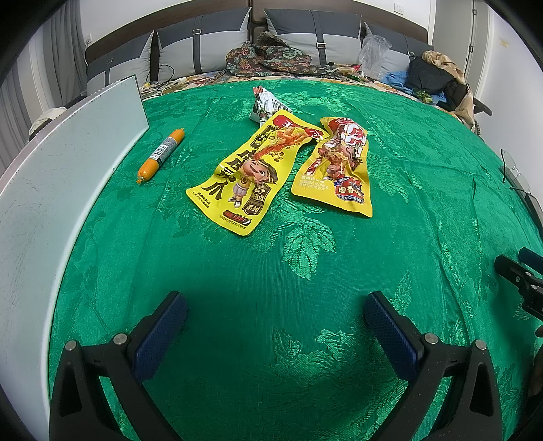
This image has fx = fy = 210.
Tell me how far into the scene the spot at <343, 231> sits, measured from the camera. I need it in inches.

It's about 5.5 in away.

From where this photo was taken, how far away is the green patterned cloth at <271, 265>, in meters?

Its depth is about 0.126 m.

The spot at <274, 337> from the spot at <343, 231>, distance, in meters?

~0.084 m

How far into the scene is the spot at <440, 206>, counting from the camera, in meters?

I'd say 0.157 m.

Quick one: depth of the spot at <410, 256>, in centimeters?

Roughly 12.7 cm from the viewpoint.

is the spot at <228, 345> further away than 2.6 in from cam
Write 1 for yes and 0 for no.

1

